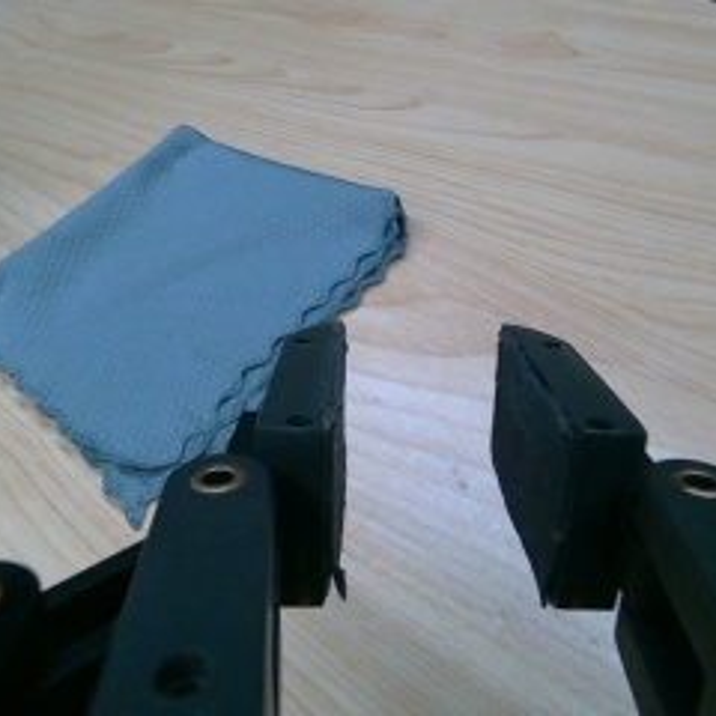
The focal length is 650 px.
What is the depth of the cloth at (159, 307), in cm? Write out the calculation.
Actual size: about 13.0 cm
Edges: (46, 411), (306, 174)
Size in the image = sqrt((306 - 46)^2 + (411 - 174)^2) = 352 px
Depth = focal length * actual size / size in the image = 650 * 13.0 / 352 = 24.0 cm
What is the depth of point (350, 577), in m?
0.156
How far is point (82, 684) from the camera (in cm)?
5.9
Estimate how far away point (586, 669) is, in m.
0.135
